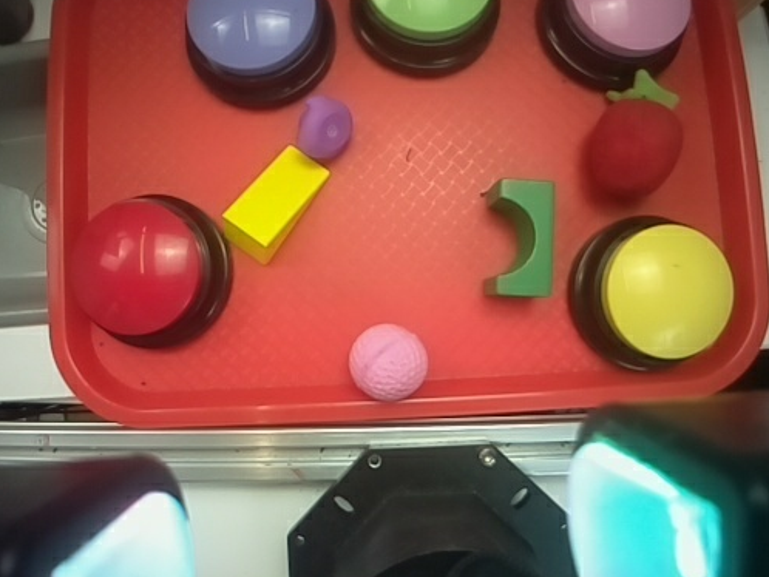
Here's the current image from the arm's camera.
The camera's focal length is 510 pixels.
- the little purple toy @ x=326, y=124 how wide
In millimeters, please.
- ~29 millimeters
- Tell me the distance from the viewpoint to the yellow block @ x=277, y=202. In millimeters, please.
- ~287 millimeters
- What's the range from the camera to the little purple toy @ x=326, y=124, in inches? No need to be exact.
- ~11 inches
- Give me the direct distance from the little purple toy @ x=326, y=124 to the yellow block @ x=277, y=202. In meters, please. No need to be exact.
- ~0.05 meters
